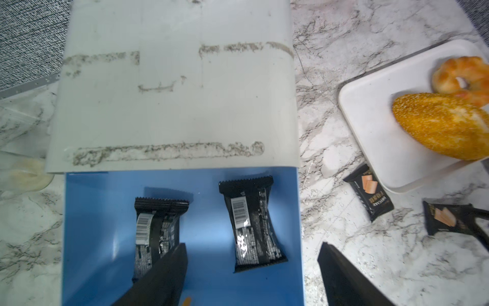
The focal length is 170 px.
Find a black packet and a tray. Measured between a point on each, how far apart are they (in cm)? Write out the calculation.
Black packet: pixel (370, 192), depth: about 30.2 cm
Tray: pixel (406, 165), depth: about 31.7 cm
Offset across the image: about 9.0 cm
Depth offset = 31.7 - 30.2 = 1.5 cm
Total distance = sqrt(offset across the image^2 + depth offset^2) = sqrt(9.0^2 + 1.5^2) = 9.1 cm
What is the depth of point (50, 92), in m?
0.387
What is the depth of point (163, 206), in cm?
17.0
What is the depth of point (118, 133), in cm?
11.9
